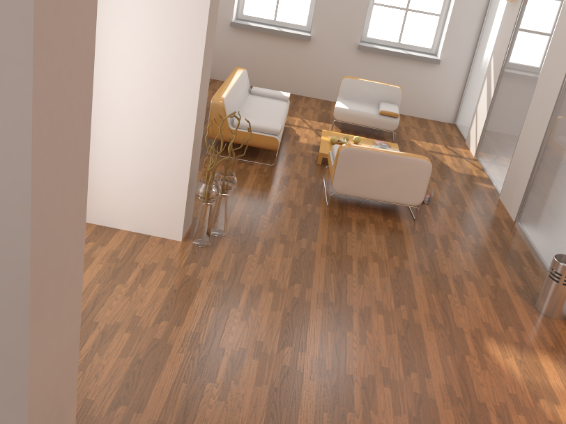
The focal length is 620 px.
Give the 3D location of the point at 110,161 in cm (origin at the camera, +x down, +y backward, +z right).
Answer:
(-39, -475, -134)

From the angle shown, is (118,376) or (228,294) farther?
(228,294)

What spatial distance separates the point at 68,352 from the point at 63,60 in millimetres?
1326

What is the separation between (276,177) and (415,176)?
1502mm

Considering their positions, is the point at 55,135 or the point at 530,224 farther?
the point at 530,224

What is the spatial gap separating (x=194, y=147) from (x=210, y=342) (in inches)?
62.0

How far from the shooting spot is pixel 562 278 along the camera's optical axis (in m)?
4.73

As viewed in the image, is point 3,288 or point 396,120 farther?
point 396,120

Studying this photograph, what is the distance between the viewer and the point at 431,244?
18.9 ft

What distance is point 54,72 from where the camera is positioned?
199 cm

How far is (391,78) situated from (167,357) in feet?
24.9

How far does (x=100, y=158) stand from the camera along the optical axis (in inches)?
187

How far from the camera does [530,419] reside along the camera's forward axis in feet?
12.2

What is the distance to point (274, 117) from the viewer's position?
749 centimetres

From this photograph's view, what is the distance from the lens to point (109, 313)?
155 inches

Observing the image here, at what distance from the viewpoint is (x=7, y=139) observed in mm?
1936

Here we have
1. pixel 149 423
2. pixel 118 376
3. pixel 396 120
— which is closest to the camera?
pixel 149 423

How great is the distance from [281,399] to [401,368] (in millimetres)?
876

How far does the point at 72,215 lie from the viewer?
242cm

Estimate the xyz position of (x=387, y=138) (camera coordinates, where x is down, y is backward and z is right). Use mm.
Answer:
(-1057, -8845, 1488)

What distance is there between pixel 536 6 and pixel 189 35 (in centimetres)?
486

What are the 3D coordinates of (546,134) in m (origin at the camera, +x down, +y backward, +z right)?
(-0.77, -6.22, 2.63)

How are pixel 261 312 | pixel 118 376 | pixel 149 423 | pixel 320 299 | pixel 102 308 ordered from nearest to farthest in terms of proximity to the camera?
pixel 149 423, pixel 118 376, pixel 102 308, pixel 261 312, pixel 320 299
